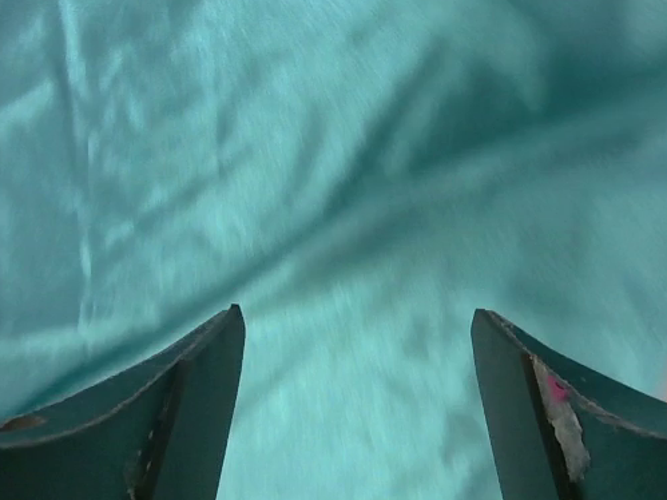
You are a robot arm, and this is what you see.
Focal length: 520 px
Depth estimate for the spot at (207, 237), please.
~8 in
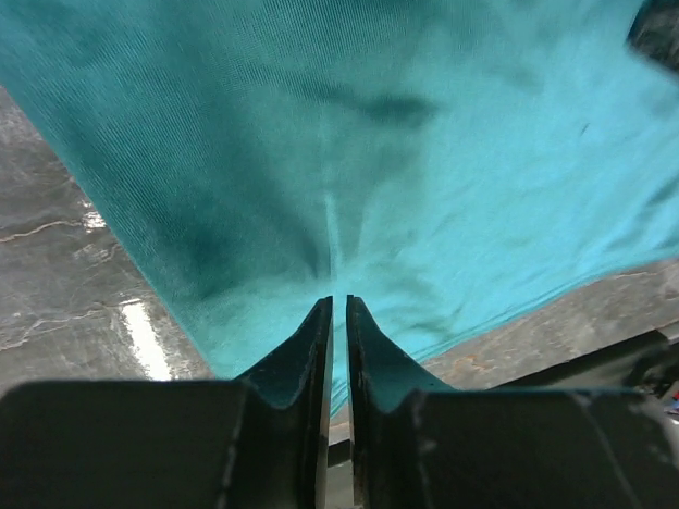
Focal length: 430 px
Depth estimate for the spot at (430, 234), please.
~7 in
